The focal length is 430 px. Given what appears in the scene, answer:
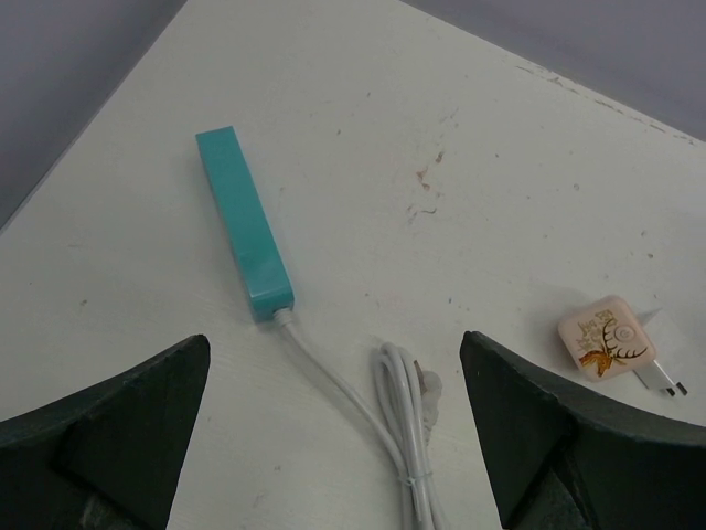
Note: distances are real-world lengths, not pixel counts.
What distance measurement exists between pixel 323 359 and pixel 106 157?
0.839ft

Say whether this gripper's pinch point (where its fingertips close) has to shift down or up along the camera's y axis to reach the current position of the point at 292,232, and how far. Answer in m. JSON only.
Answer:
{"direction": "up", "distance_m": 0.056}

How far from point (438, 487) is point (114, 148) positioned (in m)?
0.392

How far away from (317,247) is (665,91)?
0.507 m

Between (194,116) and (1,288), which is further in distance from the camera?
(194,116)

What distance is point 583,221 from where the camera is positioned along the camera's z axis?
45.9 centimetres

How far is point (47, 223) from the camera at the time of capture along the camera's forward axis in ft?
1.110

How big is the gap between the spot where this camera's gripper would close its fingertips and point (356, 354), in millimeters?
212

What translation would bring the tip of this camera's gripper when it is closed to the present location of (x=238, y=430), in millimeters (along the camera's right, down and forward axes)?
(-82, 95, 168)

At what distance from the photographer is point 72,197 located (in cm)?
35.0

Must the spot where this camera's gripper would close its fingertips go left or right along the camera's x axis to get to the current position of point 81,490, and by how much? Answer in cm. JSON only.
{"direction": "left", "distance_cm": 4.3}

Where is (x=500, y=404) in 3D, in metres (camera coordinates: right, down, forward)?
(0.036, 0.035, 0.110)

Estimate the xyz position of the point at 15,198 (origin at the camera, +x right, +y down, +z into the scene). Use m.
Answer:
(-0.280, -0.057, 0.346)

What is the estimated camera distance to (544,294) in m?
0.416

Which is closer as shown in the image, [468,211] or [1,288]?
[1,288]

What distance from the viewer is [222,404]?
320 mm

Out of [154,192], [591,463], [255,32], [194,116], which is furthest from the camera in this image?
[255,32]

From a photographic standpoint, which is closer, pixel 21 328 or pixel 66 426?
pixel 66 426

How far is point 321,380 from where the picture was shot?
1.122ft

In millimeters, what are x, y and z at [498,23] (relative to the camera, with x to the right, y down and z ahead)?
(175, -311, 542)

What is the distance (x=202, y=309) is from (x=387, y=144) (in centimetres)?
24.2

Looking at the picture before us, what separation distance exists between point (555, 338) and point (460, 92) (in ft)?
0.946

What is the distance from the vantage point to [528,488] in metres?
0.094

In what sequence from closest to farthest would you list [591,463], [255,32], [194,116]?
[591,463]
[194,116]
[255,32]

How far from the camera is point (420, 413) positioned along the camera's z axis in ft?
1.010

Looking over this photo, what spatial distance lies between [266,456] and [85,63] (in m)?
0.380

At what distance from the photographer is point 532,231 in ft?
1.442
